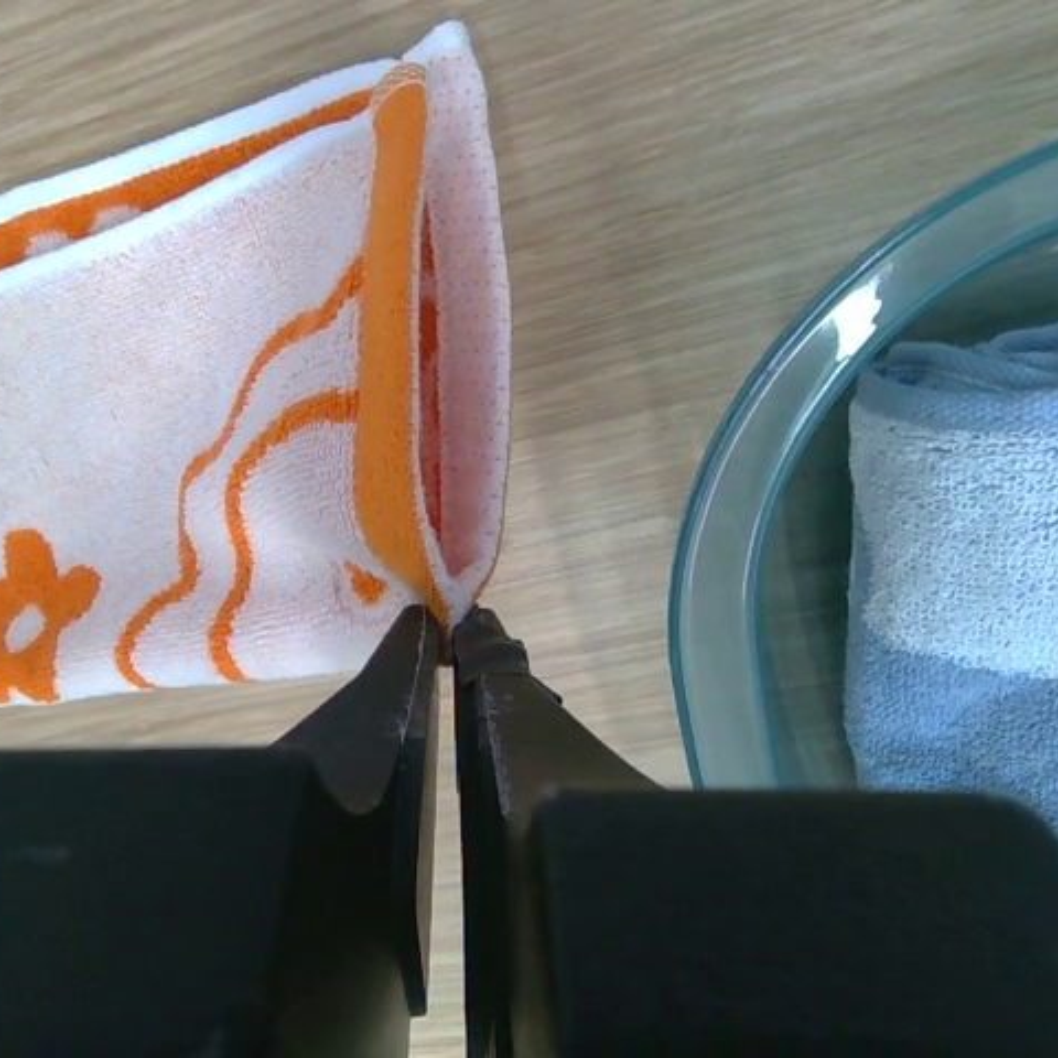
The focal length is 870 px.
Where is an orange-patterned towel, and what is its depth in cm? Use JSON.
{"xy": [148, 417], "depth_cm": 22.1}
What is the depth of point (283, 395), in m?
0.211
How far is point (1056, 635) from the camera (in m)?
0.159
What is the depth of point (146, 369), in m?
0.217
